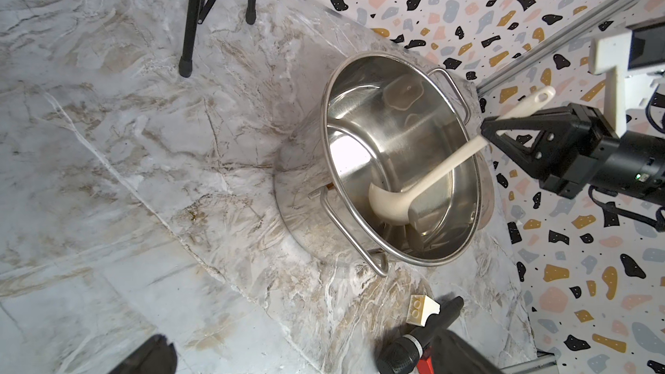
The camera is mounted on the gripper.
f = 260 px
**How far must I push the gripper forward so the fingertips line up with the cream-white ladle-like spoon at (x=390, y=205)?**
0.313 m more.

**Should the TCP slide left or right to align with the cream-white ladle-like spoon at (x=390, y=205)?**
Should be right.

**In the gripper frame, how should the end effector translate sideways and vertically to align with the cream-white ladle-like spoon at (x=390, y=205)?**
Move 0.141 m right and 0.117 m down.

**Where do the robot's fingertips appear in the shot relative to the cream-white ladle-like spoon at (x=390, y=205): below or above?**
In the shot, the robot's fingertips are below the cream-white ladle-like spoon at (x=390, y=205).

